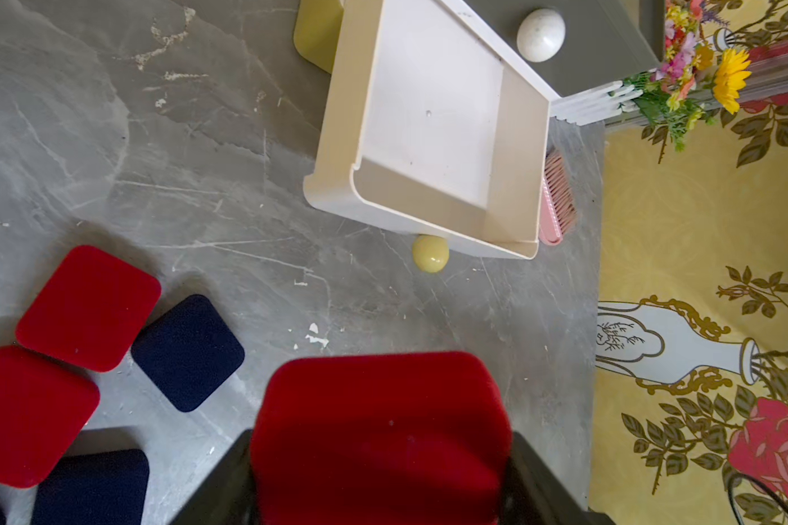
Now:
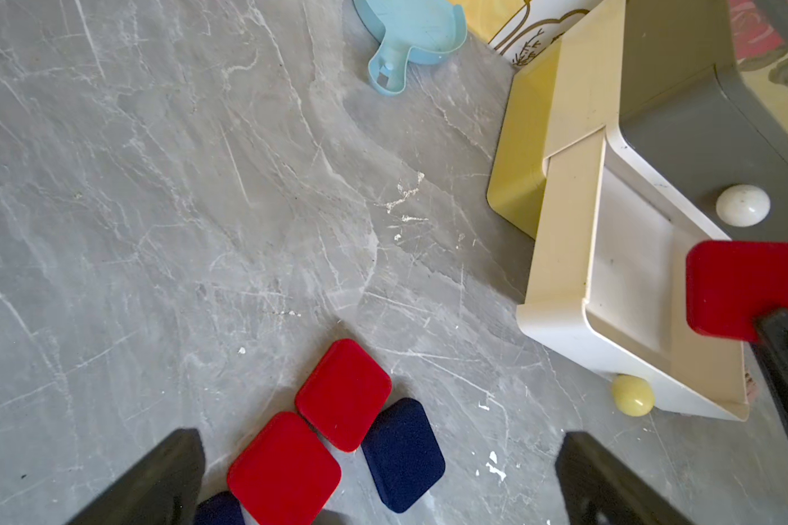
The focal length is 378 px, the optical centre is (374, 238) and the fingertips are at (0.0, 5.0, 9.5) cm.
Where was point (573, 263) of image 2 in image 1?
[349, 123]
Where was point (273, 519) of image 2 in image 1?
[1, 465]
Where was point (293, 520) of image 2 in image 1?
[33, 458]
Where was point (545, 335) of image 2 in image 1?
[332, 208]
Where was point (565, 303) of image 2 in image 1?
[338, 171]
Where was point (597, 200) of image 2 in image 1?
[378, 37]
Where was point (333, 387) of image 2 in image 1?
[63, 306]
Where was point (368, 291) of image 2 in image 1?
[121, 179]
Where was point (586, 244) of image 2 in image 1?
[362, 98]
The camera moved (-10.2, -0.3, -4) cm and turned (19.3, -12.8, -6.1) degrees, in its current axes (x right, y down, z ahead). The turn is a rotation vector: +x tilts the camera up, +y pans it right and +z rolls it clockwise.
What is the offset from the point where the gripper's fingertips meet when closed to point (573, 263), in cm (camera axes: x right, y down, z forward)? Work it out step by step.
Match in image 1: (349, 123)
Lens distortion: small
Without the rotation = (349, 123) rotated by (-19.3, 12.8, 6.1) degrees = (439, 256)
Disparity in x = 439 - 573 = -134 px
Pixels from centre = 439 - 374 = 65 px
Depth = (focal length * move right - pixels from centre * move ahead) / disparity = (378 * (-10.2) - 65 * (-4)) / (-134) = (-3855.6 - (-260)) / (-134) = -3595.6 / (-134) = 26.8 cm
Right of the camera ~ 14.1 cm
Down from the camera ~ 1.6 cm
From the fingertips = (right, down, depth) - fingertips = (14.1, 1.6, 26.8) - (0.0, 5.0, 9.5) = (14.1, -3.4, 17.3) cm
Between the fingers? no
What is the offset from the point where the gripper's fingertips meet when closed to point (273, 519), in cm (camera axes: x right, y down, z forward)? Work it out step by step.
Match in image 1: (1, 465)
Lens distortion: small
Without the rotation = (1, 465) rotated by (-19.3, 12.8, 6.1) degrees = (43, 567)
Disparity in x = 43 - 273 = -230 px
Pixels from centre = 43 - 374 = -331 px
Depth = (focal length * move right - pixels from centre * move ahead) / disparity = (378 * (-10.2) - (-331) * (-4)) / (-230) = (-3855.6 - 1324) / (-230) = -5179.6 / (-230) = 22.5 cm
Right of the camera ~ -6.0 cm
Down from the camera ~ 15.7 cm
From the fingertips = (right, down, depth) - fingertips = (-6.0, 15.7, 22.5) - (0.0, 5.0, 9.5) = (-6.0, 10.7, 13.0) cm
Between the fingers? no
